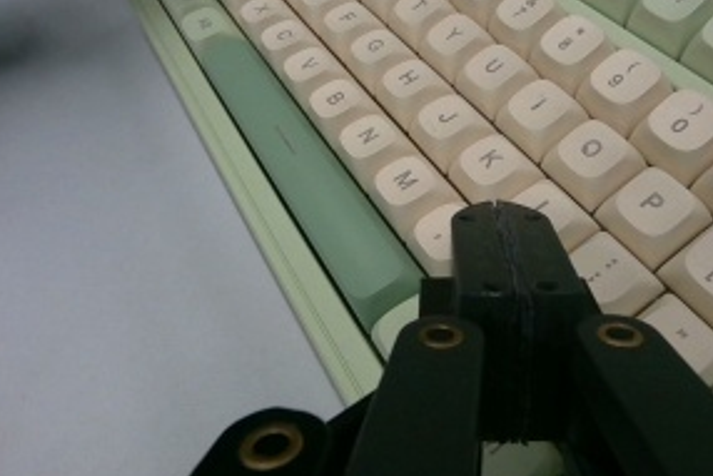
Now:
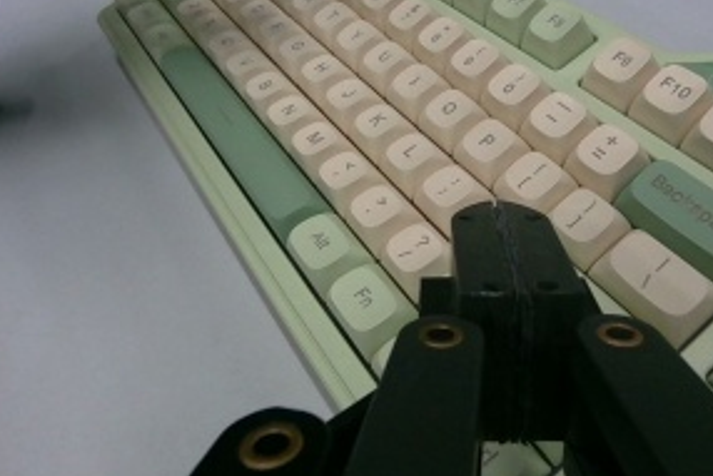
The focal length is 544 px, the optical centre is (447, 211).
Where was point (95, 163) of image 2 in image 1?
[124, 176]
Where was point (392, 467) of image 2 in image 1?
on the gripper
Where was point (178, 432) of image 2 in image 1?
out of view
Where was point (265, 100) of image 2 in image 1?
[336, 119]
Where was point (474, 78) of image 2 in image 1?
[626, 106]
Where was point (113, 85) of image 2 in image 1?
[145, 77]
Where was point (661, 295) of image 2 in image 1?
out of view
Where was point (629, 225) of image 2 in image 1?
out of view
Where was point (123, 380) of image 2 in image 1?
out of view
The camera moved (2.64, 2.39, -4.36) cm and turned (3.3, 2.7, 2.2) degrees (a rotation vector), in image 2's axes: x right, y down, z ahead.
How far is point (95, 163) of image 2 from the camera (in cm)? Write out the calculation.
Match in image 1: (124, 176)
Lens distortion: small
Corrected for the turn = (124, 176) rotated by (-3.3, -2.7, -2.2) degrees = (88, 220)
Disparity in y = 220 − 163 = 57 px
Pixels from centre = 220 − 211 = 9 px
Depth = (focal length × move down − pixels from centre × move ahead) ÷ disparity = (544 × 2.39 − 9 × (-4.36)) ÷ 57 = (1300.16 − (-39.24)) ÷ 57 = 1339.4 ÷ 57 = 23.5 cm
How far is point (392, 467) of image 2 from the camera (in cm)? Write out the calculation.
Match in image 1: it moves with the camera, so can't triangulate
Depth ≈ 4.8 cm
